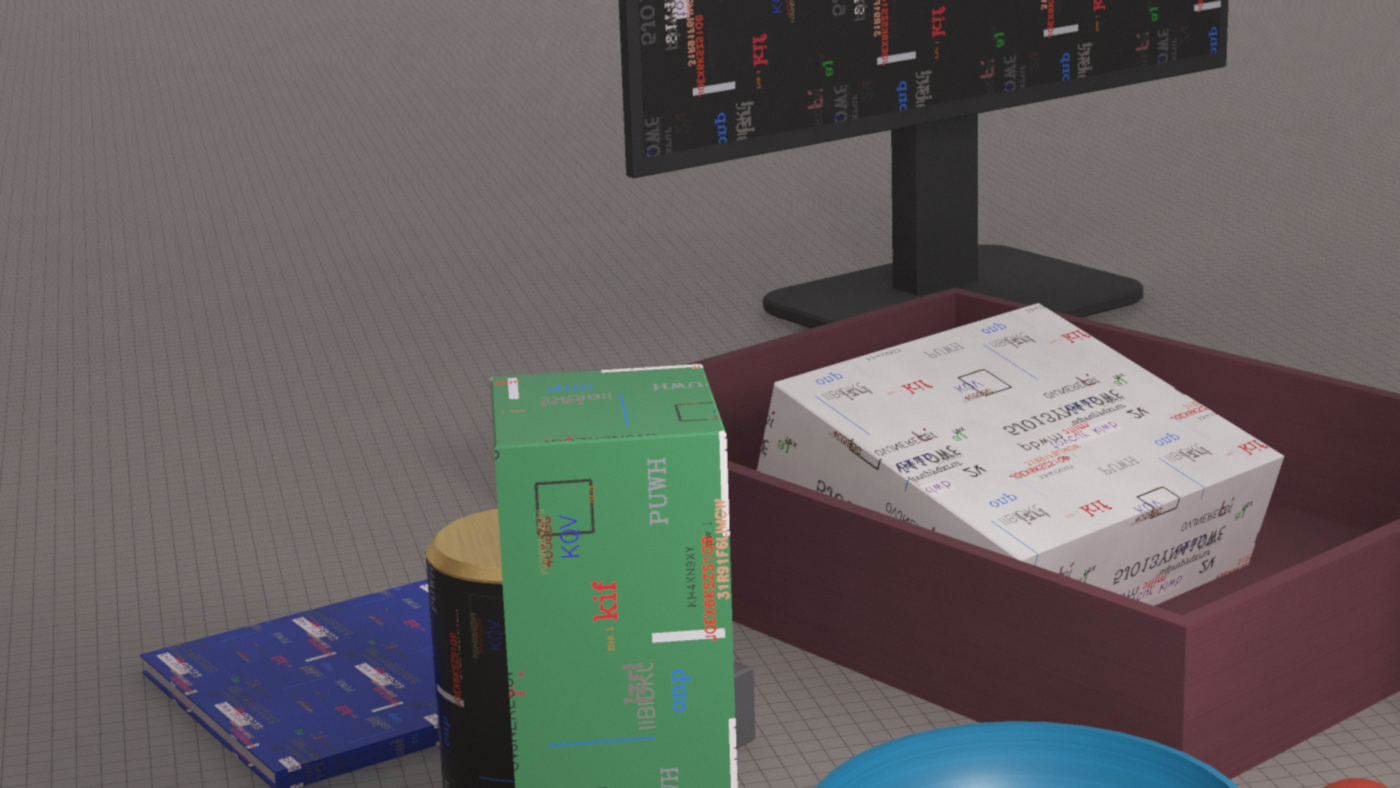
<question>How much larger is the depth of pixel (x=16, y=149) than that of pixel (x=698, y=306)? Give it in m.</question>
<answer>Roughly 0.60m farther from the camera.</answer>
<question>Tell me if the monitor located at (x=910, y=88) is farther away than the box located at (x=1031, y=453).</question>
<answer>yes</answer>
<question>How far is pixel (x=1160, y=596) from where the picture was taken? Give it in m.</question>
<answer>Looks like 1.12m.</answer>
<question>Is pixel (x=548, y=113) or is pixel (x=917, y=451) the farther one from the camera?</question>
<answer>Looks like pixel (x=548, y=113).</answer>
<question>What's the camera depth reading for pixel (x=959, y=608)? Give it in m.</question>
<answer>That's 1.01m.</answer>
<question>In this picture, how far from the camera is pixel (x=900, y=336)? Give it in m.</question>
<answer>Maybe 1.36m.</answer>
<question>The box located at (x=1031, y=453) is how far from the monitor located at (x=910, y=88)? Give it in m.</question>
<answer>About 0.52m apart.</answer>
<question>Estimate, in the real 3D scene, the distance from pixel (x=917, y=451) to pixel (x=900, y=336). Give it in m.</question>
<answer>I get 0.28m.</answer>
